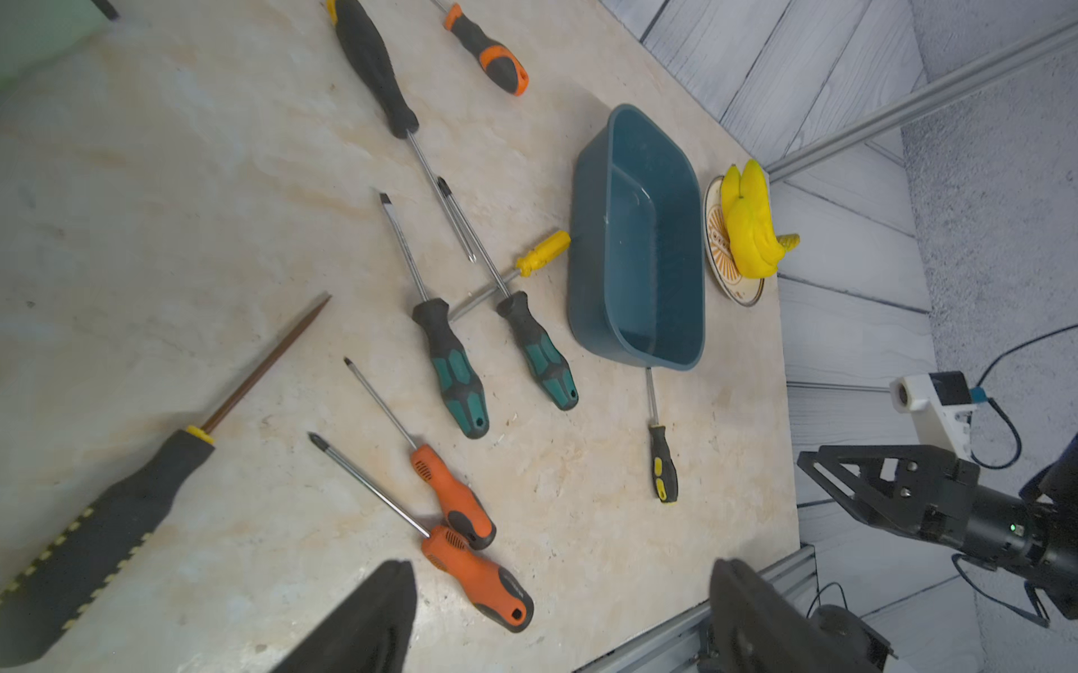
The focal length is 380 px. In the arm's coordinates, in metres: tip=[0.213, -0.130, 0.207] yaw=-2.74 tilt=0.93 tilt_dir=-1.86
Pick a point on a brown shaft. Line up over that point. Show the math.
Brown shaft: pixel (211, 424)
Spot straight below the gripper: (350, 488)
Error right in the image ≈ -0.071 m
Error up in the image ≈ 0.038 m
Image right, in the arm's axes = (cos(yaw), sin(yaw)) = (cos(-2.74), sin(-2.74)) = (-0.920, -0.391)
Image up, in the arm's axes = (-sin(yaw), cos(yaw)) = (0.391, -0.920)
Move = error right × image right + error up × image up = -0.071 × (-0.920, -0.391) + 0.038 × (0.391, -0.920) = (0.080, -0.007) m
New position = tip + move = (0.213, -0.130) + (0.080, -0.007) = (0.293, -0.137) m
Length of the move = √(0.080² + (-0.007)²) = 0.080 m
Lined up to begin with (within 0.02 m)? 0.080 ≥ 0.02, so no
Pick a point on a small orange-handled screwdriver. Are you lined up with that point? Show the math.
Small orange-handled screwdriver: pixel (492, 587)
Spot straight below the gripper: (350, 488)
Error right in the image ≈ 0.090 m
Error up in the image ≈ -0.067 m
Image right, in the arm's axes = (cos(yaw), sin(yaw)) = (cos(-2.74), sin(-2.74)) = (-0.920, -0.391)
Image up, in the arm's axes = (-sin(yaw), cos(yaw)) = (0.391, -0.920)
Move = error right × image right + error up × image up = 0.090 × (-0.920, -0.391) + (-0.067) × (0.391, -0.920) = (-0.109, 0.026) m
New position = tip + move = (0.213, -0.130) + (-0.109, 0.026) = (0.104, -0.104) m
Length of the move = √((-0.109)² + 0.026²) = 0.112 m
Lined up (within 0.02 m)? 0.112 ≥ 0.02, so no
